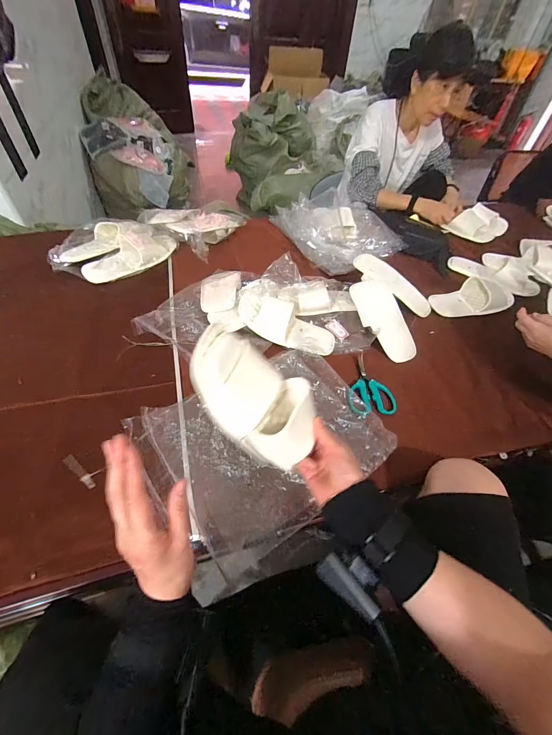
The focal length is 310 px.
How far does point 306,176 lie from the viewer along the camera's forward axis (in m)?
1.549

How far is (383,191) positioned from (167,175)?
1651 mm

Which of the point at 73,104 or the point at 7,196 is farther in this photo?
the point at 73,104

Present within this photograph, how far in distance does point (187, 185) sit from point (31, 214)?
1.363m

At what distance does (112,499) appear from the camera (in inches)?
11.06

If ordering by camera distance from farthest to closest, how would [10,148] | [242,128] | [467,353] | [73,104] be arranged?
[242,128], [73,104], [10,148], [467,353]

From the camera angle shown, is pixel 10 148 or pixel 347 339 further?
pixel 10 148

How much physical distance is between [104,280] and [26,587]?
0.665 metres

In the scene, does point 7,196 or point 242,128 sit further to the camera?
point 242,128

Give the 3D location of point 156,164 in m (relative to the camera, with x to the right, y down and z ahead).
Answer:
(-0.782, -1.333, 2.012)

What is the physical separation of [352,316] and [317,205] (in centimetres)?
57.1

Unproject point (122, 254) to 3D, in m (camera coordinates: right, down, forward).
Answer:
(-0.438, -0.324, 0.876)

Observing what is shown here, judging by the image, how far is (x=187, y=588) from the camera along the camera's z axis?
30.0 cm

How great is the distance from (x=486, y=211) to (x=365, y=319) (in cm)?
81.8

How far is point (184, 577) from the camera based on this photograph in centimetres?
29.7

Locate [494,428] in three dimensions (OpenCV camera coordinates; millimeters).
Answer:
(435, 122, 613)

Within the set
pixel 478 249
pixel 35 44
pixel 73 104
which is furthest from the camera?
pixel 73 104

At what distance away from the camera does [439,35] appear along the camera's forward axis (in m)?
0.964

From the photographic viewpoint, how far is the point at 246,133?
2.362m

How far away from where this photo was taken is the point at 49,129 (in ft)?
5.094

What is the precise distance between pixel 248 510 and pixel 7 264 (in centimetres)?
91.3

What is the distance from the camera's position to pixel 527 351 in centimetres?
71.1

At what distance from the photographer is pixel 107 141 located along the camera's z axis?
1.970 meters
